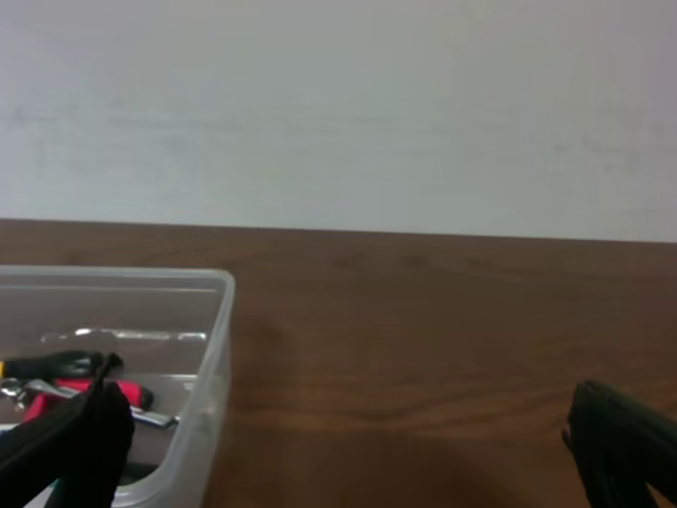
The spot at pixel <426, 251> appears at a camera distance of 60.1 centimetres.
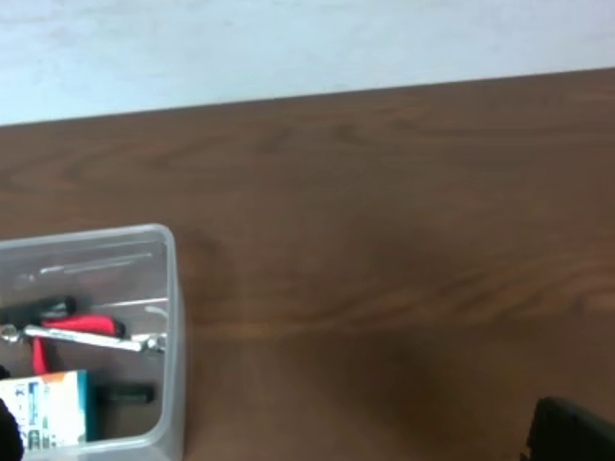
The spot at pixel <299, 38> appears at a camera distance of 63.5 centimetres.
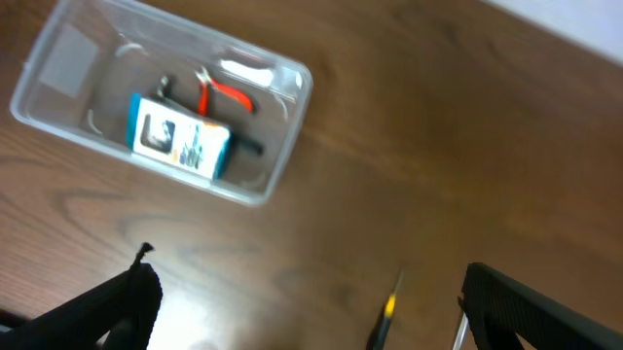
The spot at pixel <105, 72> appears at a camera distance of 47.0 centimetres.
